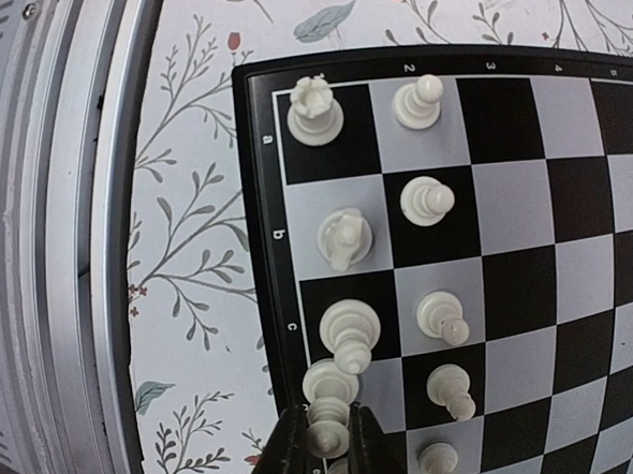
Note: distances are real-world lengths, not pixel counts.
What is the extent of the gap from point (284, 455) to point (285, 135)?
3.68 inches

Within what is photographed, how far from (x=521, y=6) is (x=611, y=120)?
0.213 ft

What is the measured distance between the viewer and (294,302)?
0.120 metres

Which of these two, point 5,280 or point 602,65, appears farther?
point 5,280

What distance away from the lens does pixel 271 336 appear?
123mm

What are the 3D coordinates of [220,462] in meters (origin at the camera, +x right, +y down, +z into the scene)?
(-0.045, 0.105, 0.144)

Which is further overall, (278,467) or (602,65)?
(602,65)

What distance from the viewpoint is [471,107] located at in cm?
11.4

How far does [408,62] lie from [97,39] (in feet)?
0.459

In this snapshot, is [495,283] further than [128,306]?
No

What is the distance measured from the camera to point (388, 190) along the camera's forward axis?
11.7 centimetres

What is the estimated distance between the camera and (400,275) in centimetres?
11.8

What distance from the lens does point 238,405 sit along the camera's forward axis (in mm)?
141

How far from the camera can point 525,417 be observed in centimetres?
12.0

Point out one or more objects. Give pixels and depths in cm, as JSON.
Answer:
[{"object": "metal rail", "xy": [61, 248], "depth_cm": 14.0}, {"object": "knight", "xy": [346, 237], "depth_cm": 10.9}, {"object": "board", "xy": [533, 248], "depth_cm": 11.6}, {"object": "rook", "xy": [315, 109], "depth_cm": 9.1}, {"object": "bishop", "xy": [350, 328], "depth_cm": 10.9}]

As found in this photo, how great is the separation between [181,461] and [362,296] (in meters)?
0.122

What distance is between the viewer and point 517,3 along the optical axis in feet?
0.412

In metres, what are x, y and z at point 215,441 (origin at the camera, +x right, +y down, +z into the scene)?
(-0.046, 0.092, 0.143)
